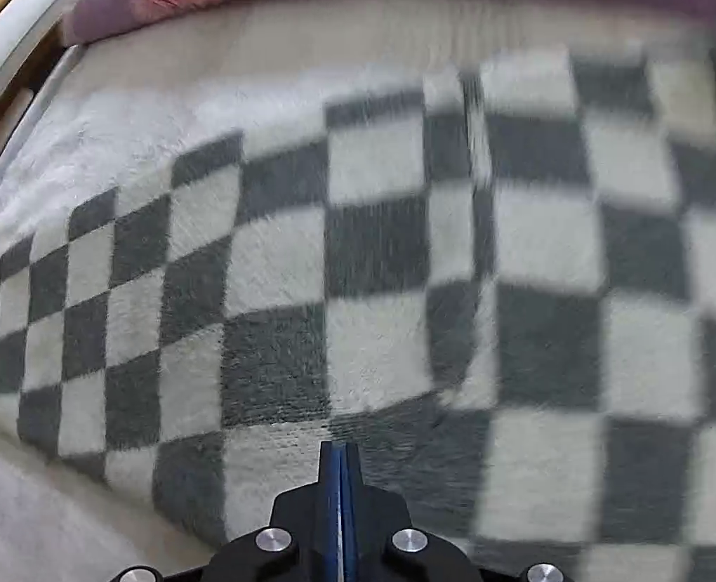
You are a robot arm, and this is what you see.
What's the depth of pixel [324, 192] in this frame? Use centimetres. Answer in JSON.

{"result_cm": 19}

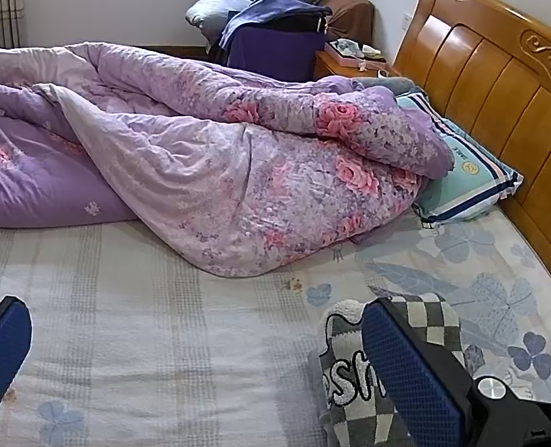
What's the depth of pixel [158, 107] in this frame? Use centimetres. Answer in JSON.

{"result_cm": 123}

